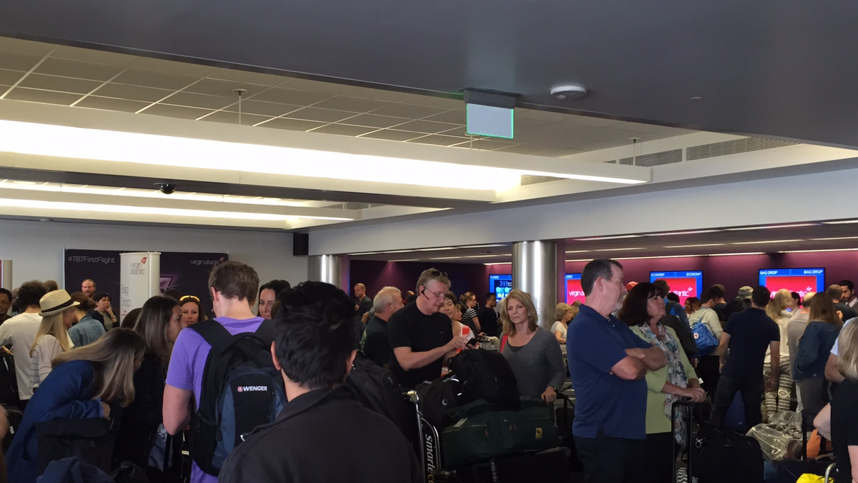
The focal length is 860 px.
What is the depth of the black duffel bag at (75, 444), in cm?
320.5
